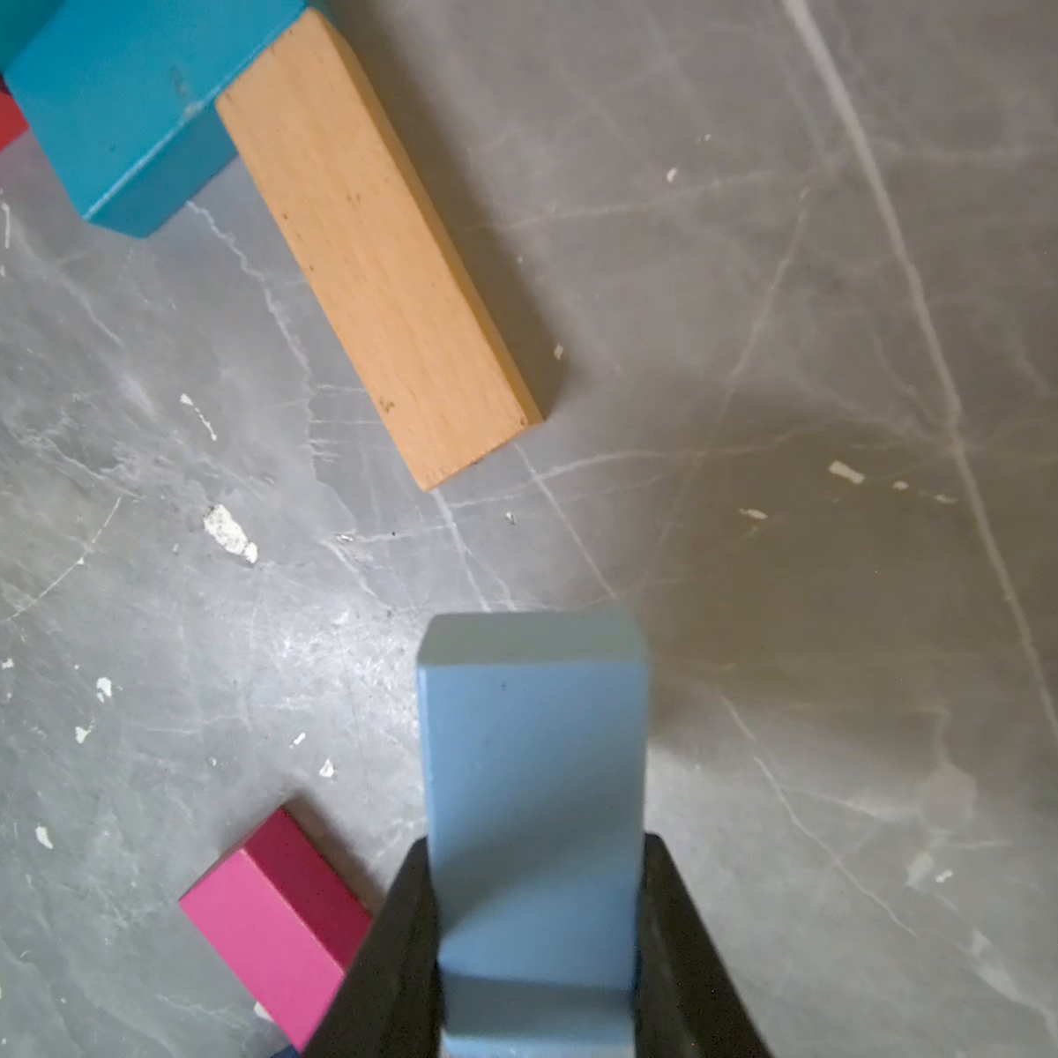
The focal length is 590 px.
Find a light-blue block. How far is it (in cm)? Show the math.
Location: (533, 685)
Opposite edges: (429, 836), (643, 832)
Apparent size = sqrt((643 - 429)^2 + (836 - 832)^2) = 214 px
Physical size: about 2.9 cm
Distance = focal length * physical size / apparent size = 590 * 2.9 / 214 = 8.0 cm
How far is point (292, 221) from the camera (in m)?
0.111
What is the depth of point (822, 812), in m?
0.123
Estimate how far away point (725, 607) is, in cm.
12.0
